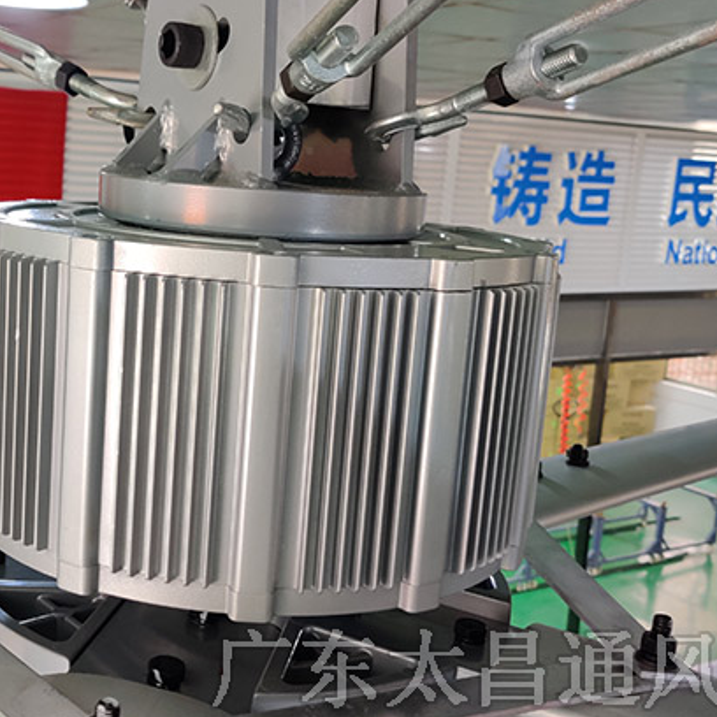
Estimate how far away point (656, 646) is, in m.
0.589
